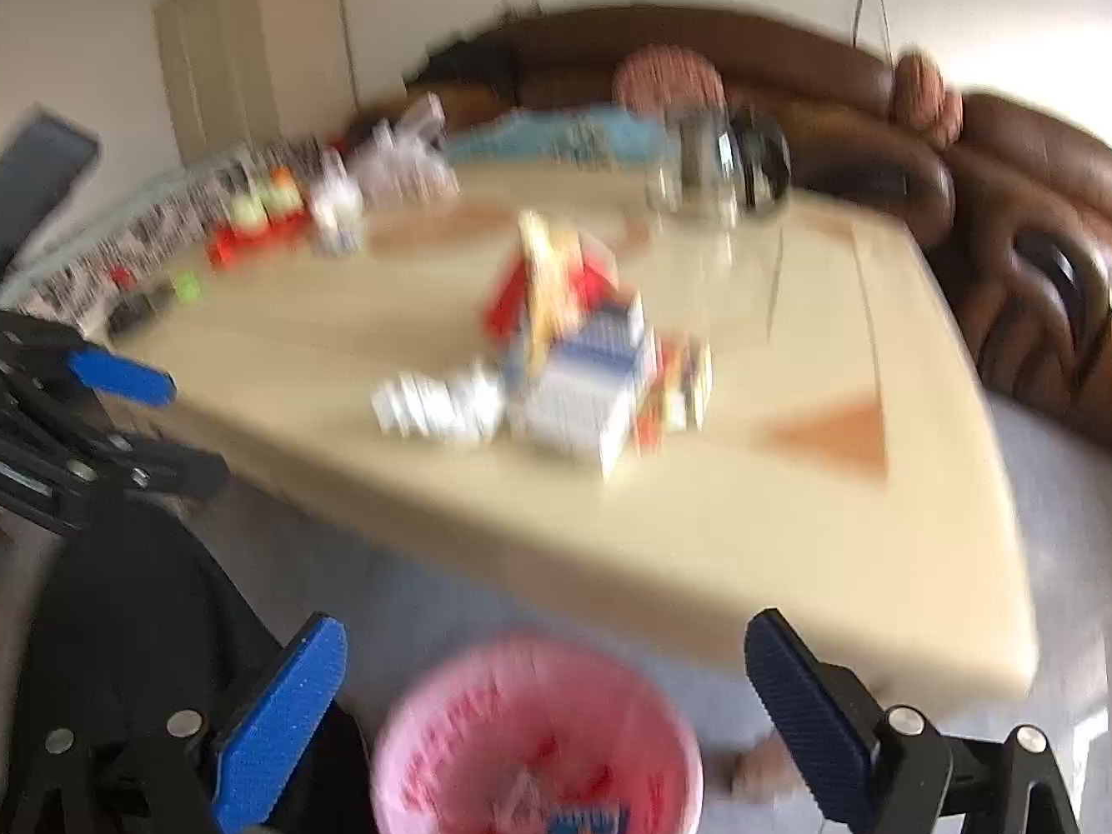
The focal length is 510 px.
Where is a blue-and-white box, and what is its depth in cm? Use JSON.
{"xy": [584, 387], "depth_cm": 29.4}
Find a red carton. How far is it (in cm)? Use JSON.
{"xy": [595, 283], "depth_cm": 31.9}
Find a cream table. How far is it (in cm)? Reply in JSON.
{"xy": [843, 545], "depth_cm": 24.4}
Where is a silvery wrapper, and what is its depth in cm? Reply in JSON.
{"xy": [434, 407], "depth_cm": 29.2}
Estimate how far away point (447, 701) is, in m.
0.420
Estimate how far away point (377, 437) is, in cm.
32.5
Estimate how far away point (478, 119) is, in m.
1.438
